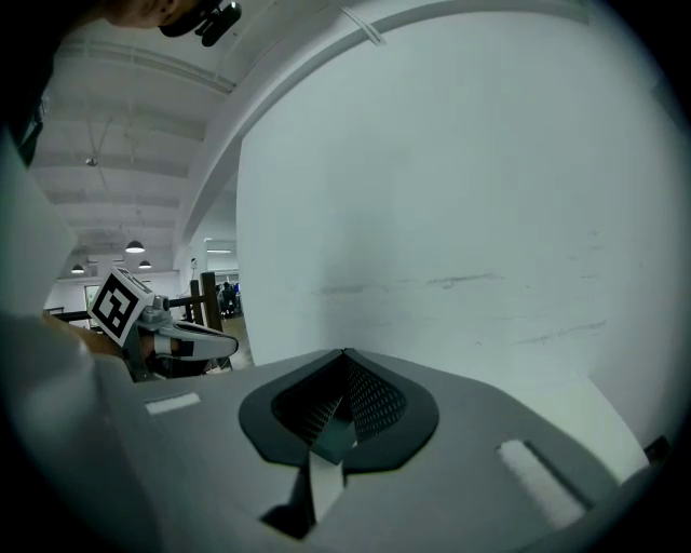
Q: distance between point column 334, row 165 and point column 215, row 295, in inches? 71.6 in
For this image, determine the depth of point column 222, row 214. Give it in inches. 125.7 in
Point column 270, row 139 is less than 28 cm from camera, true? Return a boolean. False
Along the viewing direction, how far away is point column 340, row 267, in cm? 47.1 cm
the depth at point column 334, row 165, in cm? 46.3 cm
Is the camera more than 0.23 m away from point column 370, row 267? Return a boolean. True
